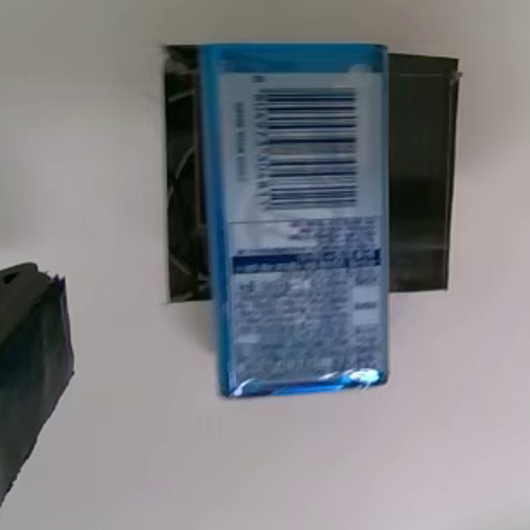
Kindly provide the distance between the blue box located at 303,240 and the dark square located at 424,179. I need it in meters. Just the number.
0.040
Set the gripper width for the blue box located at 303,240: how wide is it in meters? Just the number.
0.039
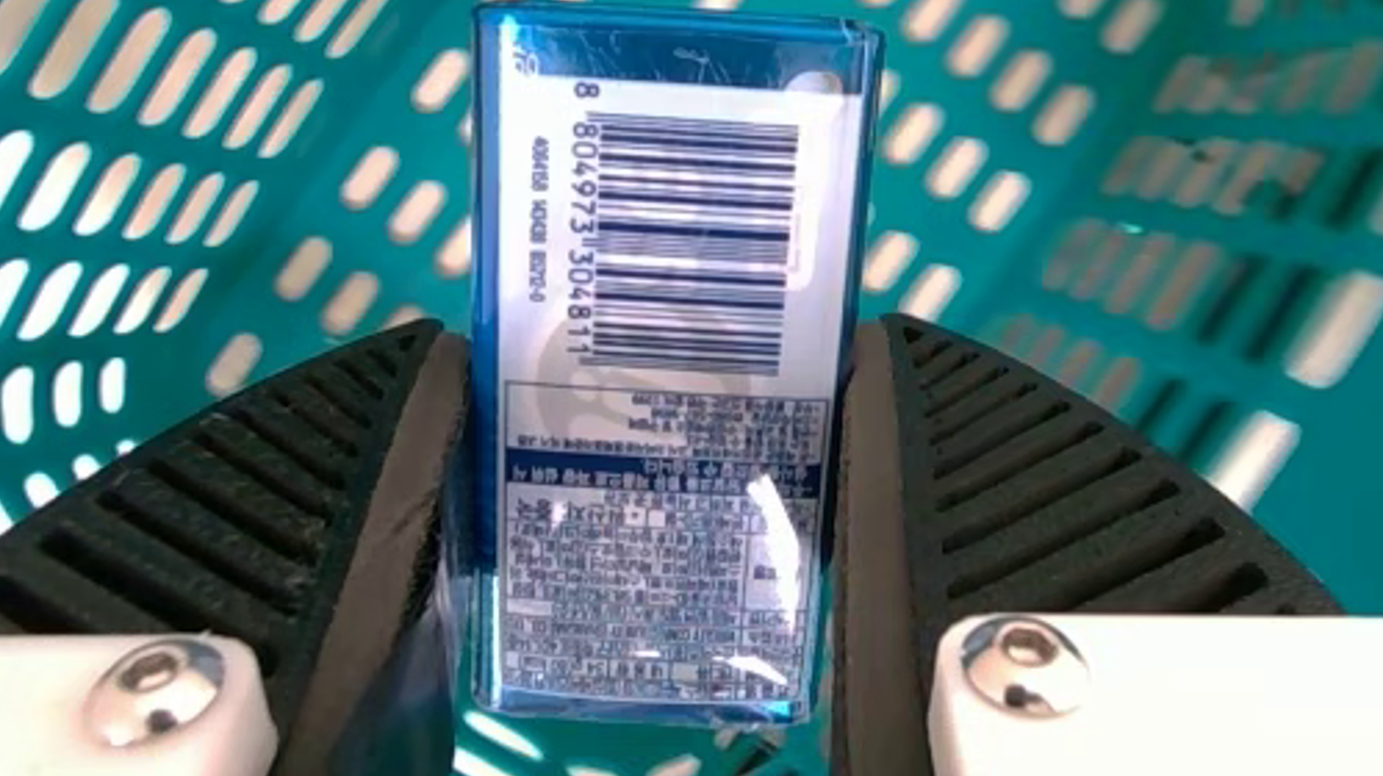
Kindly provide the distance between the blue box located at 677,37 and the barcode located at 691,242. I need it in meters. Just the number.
0.021
